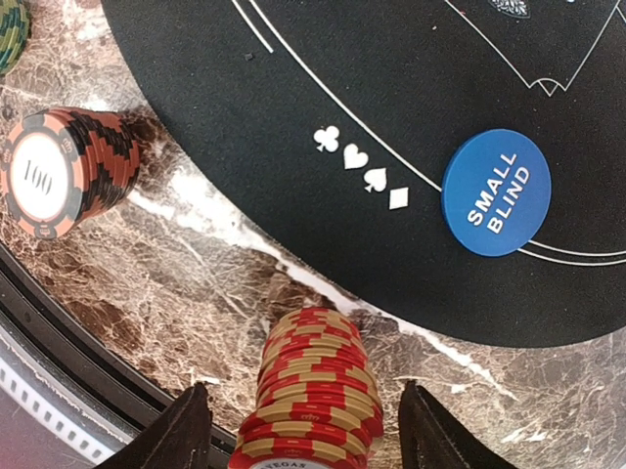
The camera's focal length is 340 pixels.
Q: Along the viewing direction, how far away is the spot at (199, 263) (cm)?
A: Maybe 12.6cm.
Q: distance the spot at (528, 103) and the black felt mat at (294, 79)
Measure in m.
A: They're about 0.089m apart.
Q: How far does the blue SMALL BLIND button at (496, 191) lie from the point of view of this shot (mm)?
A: Looks like 108mm.
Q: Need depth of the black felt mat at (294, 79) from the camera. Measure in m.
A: The depth is 0.103m.
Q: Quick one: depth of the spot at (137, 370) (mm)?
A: About 145mm.
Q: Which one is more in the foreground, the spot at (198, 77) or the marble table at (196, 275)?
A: Should be the spot at (198, 77).
